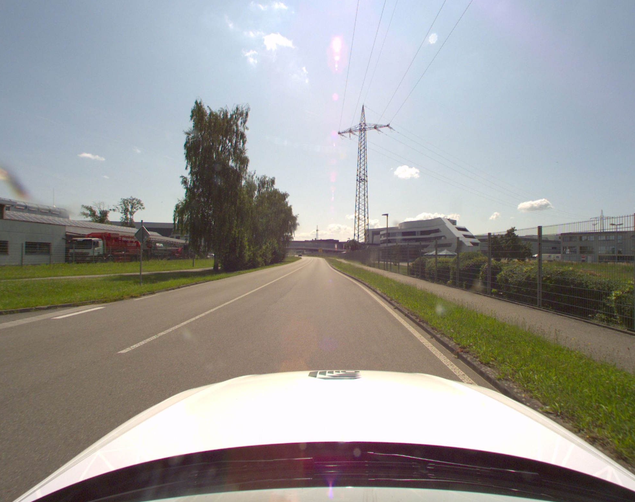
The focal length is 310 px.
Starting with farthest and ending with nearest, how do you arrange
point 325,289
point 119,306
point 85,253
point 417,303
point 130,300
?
point 85,253 → point 325,289 → point 130,300 → point 119,306 → point 417,303

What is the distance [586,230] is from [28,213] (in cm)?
10225

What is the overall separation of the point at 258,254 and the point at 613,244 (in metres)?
33.0

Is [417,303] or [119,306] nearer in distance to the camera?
[417,303]

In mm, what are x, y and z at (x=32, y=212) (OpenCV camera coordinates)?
(-68079, -9046, 77817)

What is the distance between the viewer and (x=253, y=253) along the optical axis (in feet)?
118

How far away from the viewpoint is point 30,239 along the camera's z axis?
106ft

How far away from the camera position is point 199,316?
813 cm

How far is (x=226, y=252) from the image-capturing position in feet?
103

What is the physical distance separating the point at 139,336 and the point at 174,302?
14.9 ft

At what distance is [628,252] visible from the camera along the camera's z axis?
5.41 m

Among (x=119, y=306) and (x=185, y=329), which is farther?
(x=119, y=306)

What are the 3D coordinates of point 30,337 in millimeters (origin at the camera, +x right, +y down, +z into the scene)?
(-5623, 1675, 6373)

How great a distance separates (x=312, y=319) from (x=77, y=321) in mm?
5670

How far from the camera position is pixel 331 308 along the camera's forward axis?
868cm

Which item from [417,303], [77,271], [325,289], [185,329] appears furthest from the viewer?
[77,271]

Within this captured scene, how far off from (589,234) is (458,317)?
10.6 ft

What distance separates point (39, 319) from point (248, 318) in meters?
5.42

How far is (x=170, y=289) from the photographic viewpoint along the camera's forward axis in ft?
46.3

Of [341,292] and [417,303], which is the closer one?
[417,303]

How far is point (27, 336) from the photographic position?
6.49m

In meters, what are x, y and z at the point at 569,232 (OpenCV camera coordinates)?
(5.65, -0.41, 6.82)

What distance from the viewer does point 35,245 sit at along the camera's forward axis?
3289cm
